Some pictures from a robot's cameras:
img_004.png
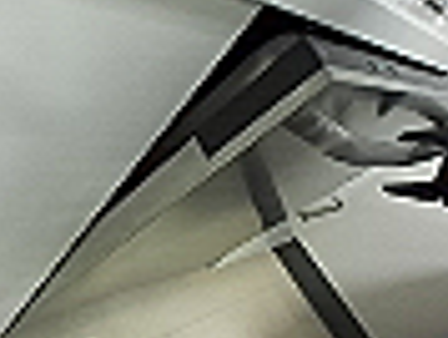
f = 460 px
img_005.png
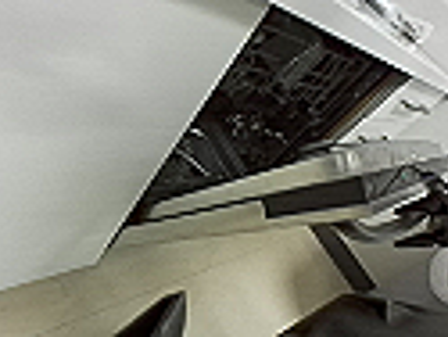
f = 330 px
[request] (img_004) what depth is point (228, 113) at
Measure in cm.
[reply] 43.8 cm
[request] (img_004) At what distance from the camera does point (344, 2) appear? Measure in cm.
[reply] 38.9 cm
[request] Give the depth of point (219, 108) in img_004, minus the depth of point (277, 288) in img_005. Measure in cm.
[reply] -87.0 cm
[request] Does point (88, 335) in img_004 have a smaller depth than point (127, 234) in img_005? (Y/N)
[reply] N
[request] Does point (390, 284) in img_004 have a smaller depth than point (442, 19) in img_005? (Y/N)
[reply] N
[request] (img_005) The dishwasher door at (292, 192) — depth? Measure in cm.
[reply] 42.5 cm
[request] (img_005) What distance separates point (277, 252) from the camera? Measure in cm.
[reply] 144.8 cm
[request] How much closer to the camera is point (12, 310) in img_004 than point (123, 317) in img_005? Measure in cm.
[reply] 24.8 cm
